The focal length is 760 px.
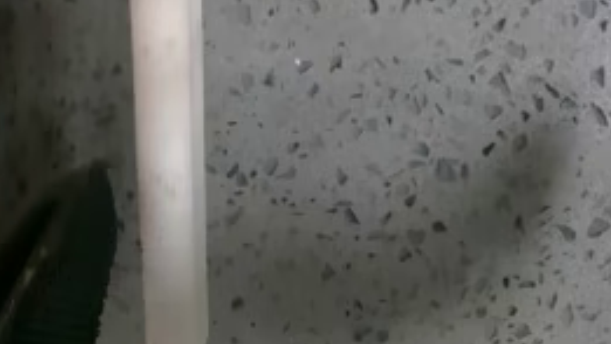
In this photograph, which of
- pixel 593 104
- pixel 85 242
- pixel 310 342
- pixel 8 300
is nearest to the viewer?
pixel 8 300

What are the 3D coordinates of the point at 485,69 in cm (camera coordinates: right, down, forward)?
(3.8, -2.2, 16.0)

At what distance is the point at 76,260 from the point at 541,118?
4.04 inches

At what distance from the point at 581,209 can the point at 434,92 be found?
4.2cm

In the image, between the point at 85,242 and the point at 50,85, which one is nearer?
the point at 85,242

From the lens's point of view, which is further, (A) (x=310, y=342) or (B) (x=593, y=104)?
(A) (x=310, y=342)

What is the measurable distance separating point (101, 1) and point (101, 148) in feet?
0.11

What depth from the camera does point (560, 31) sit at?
0.16m

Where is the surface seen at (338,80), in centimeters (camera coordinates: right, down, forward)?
(0.7, -1.9, 16.4)

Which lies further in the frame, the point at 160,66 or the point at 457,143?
the point at 457,143

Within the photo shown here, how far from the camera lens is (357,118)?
6.50 inches

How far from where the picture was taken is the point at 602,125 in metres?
0.16

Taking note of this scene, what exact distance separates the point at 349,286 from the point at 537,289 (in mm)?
43

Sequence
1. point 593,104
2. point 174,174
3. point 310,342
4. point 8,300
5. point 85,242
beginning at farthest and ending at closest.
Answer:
1. point 310,342
2. point 593,104
3. point 174,174
4. point 85,242
5. point 8,300

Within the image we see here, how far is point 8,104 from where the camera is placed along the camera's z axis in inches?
6.79

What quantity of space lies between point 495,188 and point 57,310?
10.2 cm

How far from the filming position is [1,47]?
0.17m

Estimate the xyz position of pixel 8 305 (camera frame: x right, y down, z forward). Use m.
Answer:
(-0.034, 0.015, 0.087)

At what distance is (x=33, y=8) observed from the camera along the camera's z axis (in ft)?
0.55

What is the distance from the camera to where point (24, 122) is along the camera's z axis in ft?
0.57

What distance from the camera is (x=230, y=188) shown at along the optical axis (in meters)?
0.17

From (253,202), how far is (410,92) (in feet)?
0.14

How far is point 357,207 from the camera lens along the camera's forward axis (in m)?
0.17
